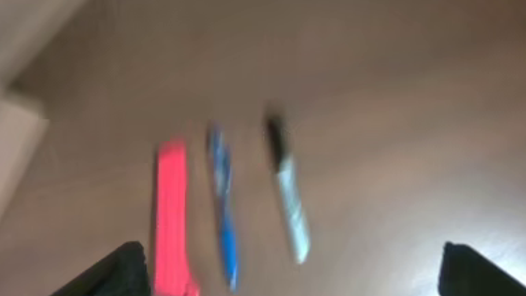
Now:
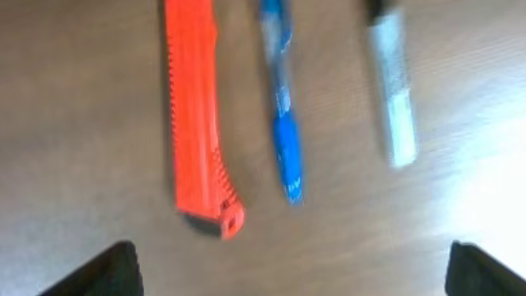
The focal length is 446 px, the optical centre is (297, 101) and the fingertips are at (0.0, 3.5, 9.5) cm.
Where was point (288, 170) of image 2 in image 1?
[229, 265]
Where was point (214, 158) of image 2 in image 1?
[182, 257]
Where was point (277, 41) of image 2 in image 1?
[223, 184]
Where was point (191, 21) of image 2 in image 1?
[172, 169]
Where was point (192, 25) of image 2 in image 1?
[173, 172]
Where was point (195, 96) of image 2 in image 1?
[172, 215]
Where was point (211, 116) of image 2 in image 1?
[181, 229]
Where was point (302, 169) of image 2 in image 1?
[237, 266]
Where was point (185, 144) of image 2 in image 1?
[164, 248]
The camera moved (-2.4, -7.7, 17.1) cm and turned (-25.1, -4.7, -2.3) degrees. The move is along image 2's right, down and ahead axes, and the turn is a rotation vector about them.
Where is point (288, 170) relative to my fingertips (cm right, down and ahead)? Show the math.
Match in image 1: (229, 265)
Lens distortion: small
Corrected for the turn = (229, 265) rotated by (25.1, 4.7, 2.3) degrees = (267, 60)
Parallax in y = 60 - 170 = -110 px
Pixels from centre = 60 - 101 = -41 px
Depth = (focal length × move down - pixels from centre × move ahead) / parallax = (446 × (-7.7) - (-41) × 17.1) / (-110) = (-3434.2 - (-701.1)) / (-110) = -2733.1 / (-110) = 24.8 cm
Right of the camera = (x - centre x) × depth / focal length = (288 - 297) × 24.8 / 446 = -0.5 cm
Down from the camera = (y - centre y) × depth / focal length = (170 - 101) × 24.8 / 446 = 3.8 cm
Offset = (right, down, depth) - fingertips = (-0.5, 3.8, 24.8) - (0.0, 3.5, 9.5) = (-0.5, 0.3, 15.3) cm
Is that point where the fingertips would close? no
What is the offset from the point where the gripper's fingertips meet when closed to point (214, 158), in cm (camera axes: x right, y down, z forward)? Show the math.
Match in image 1: (182, 257)
Lens distortion: small
Corrected for the turn = (182, 257) rotated by (25.1, 4.7, 2.3) degrees = (223, 51)
Parallax in y = 51 - 158 = -107 px
Pixels from centre = 51 - 101 = -50 px
Depth = (focal length × move down - pixels from centre × move ahead) / parallax = (446 × (-7.7) - (-50) × 17.1) / (-107) = (-3434.2 - (-855)) / (-107) = -2579.2 / (-107) = 24.1 cm
Right of the camera = (x - centre x) × depth / focal length = (214 - 297) × 24.1 / 446 = -4.5 cm
Down from the camera = (y - centre y) × depth / focal length = (158 - 101) × 24.1 / 446 = 3.1 cm
Offset = (right, down, depth) - fingertips = (-4.5, 3.1, 24.1) - (0.0, 3.5, 9.5) = (-4.5, -0.4, 14.6) cm
Is that point where the fingertips would close? no
